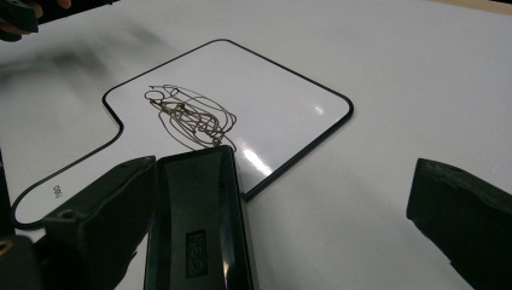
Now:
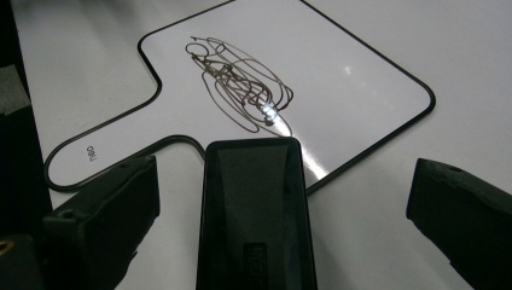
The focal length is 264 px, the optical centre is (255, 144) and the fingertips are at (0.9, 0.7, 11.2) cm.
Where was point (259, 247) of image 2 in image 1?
[199, 234]
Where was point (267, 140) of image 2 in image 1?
[204, 150]
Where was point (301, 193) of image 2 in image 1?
[233, 187]
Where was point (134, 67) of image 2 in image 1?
[100, 116]
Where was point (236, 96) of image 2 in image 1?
[188, 126]
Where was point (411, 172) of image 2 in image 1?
[339, 166]
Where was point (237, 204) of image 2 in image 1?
[180, 203]
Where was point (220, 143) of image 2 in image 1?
[166, 158]
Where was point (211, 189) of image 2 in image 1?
[159, 194]
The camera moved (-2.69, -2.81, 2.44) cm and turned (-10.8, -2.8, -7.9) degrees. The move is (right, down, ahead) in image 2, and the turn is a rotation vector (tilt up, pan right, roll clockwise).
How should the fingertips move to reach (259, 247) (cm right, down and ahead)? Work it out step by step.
In image 1: (199, 234)
Lens distortion: small
With the camera's turn undone = (199, 234) rotated by (10.8, 2.8, 7.9) degrees = (207, 174)
Disparity in y = 174 - 247 = -73 px
Pixels from centre = 174 - 144 = 30 px
Depth = (focal length * move down - pixels from centre * move ahead) / disparity = (264 * (-2.81) - 30 * 2.44) / (-73) = (-741.84 - 73.2) / (-73) = -815.04 / (-73) = 11.2 cm
Right of the camera = (x - centre x) * depth / focal length = (259 - 255) * 11.2 / 264 = 0.2 cm
Down from the camera = (y - centre y) * depth / focal length = (247 - 144) * 11.2 / 264 = 4.4 cm
Offset = (right, down, depth) - fingertips = (0.2, 4.4, 11.2) - (0.9, 0.7, 11.2) = (-0.7, 3.7, 0.0) cm
Would closing now pinch that exact spot? no
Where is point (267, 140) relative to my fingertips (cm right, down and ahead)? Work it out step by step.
In image 1: (204, 150)
Lens distortion: small
With the camera's turn undone = (204, 150) rotated by (10.8, 2.8, 7.9) degrees = (220, 94)
Disparity in x = 220 - 267 = -47 px
Pixels from centre = 220 - 255 = -35 px
Depth = (focal length * move right - pixels from centre * move ahead) / disparity = (264 * (-2.69) - (-35) * 2.44) / (-47) = (-710.16 - (-85.4)) / (-47) = -624.76 / (-47) = 13.3 cm
Right of the camera = (x - centre x) * depth / focal length = (267 - 255) * 13.3 / 264 = 0.6 cm
Down from the camera = (y - centre y) * depth / focal length = (140 - 144) * 13.3 / 264 = -0.2 cm
Offset = (right, down, depth) - fingertips = (0.6, -0.2, 13.3) - (0.9, 0.7, 11.2) = (-0.3, -0.9, 2.1) cm
Would closing now pinch that exact spot? no
